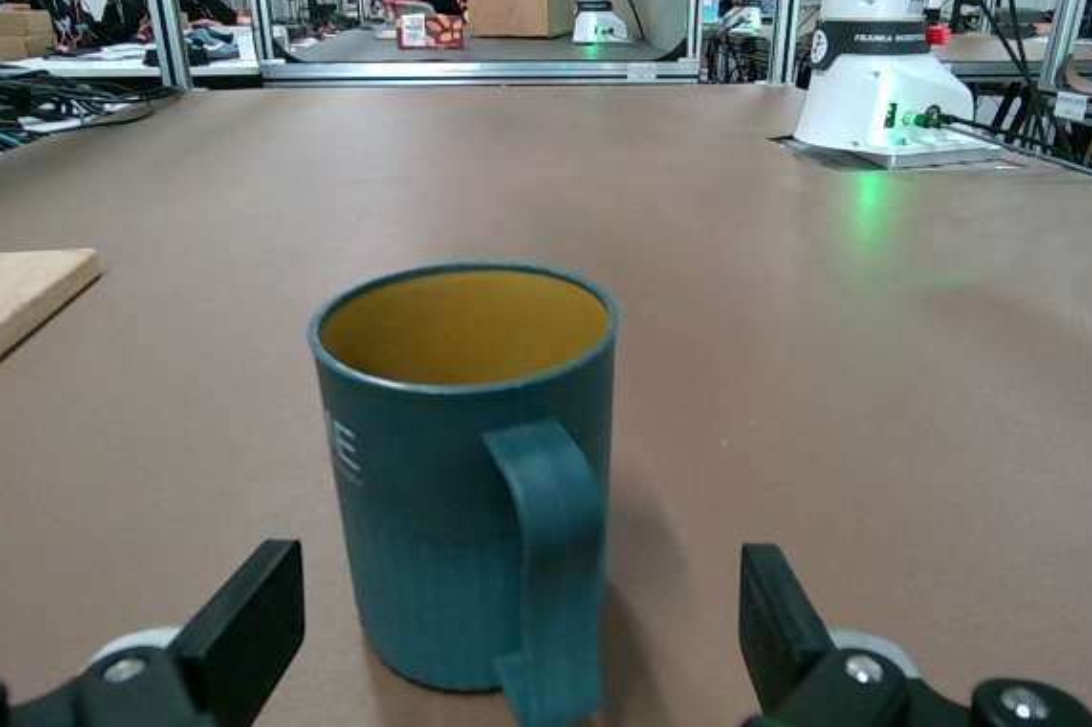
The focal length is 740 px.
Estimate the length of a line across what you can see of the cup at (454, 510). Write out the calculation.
Physical size ≈ 11.9 cm
Edge pixels: (446, 689), (466, 265)
Apparent size = √((466 − 446)² + (689 − 265)²) = 424 px
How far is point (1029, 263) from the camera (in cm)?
51.8
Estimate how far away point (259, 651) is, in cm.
12.8
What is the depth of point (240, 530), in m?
0.256
